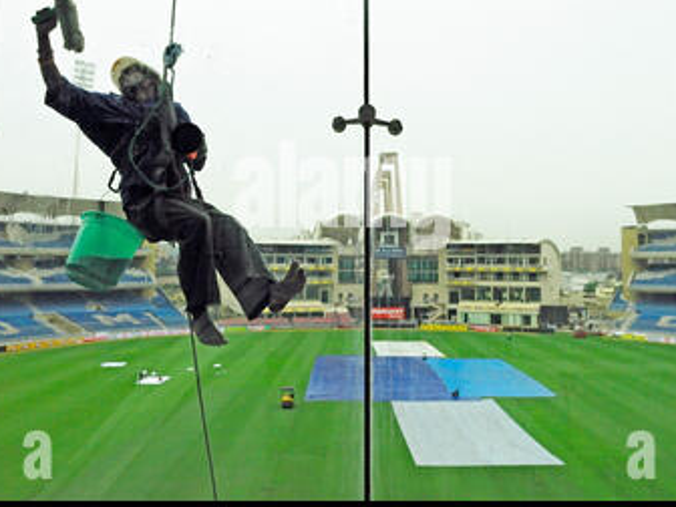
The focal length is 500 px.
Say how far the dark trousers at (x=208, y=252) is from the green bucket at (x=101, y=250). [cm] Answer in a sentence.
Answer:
The segment joining the dark trousers at (x=208, y=252) and the green bucket at (x=101, y=250) has a length of 51.1cm.
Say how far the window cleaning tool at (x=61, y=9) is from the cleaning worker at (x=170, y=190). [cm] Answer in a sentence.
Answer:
The segment joining the window cleaning tool at (x=61, y=9) and the cleaning worker at (x=170, y=190) has a length of 99.6cm.
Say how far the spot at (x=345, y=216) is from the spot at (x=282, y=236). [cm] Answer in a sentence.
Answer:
The segment joining the spot at (x=345, y=216) and the spot at (x=282, y=236) has a length of 41.8cm.
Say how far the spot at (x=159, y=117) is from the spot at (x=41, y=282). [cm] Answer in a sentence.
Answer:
The segment joining the spot at (x=159, y=117) and the spot at (x=41, y=282) has a length of 164.9cm.
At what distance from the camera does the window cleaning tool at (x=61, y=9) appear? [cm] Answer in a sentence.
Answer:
The window cleaning tool at (x=61, y=9) sits 237.8cm from the camera.
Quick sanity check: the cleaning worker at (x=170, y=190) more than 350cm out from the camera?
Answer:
no
